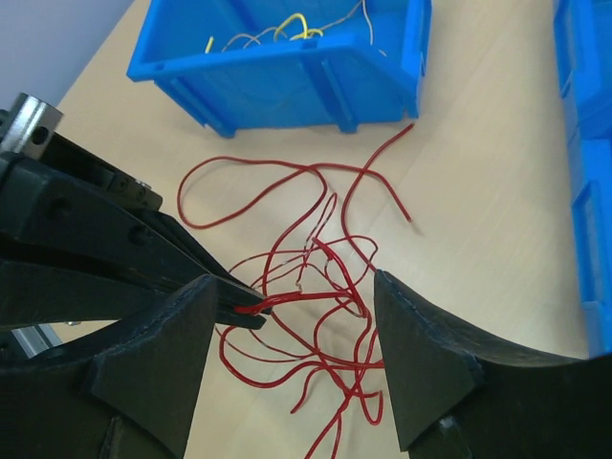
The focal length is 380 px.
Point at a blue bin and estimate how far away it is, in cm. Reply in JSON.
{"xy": [332, 78], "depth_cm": 27.6}
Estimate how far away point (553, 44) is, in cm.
30.9
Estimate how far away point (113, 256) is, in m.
0.142
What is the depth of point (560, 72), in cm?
27.4
